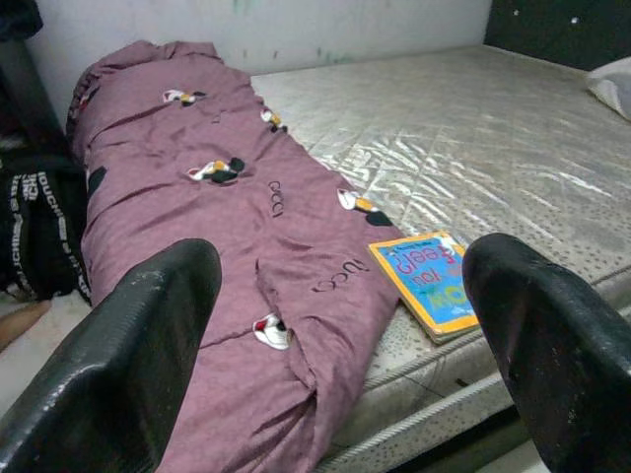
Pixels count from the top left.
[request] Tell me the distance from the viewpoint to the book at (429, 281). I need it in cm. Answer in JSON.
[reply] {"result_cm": 58.7}
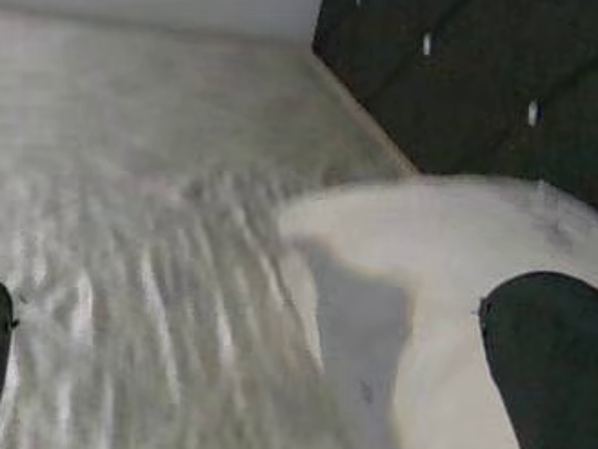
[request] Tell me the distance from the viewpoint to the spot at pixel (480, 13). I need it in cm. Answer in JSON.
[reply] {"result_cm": 103.0}
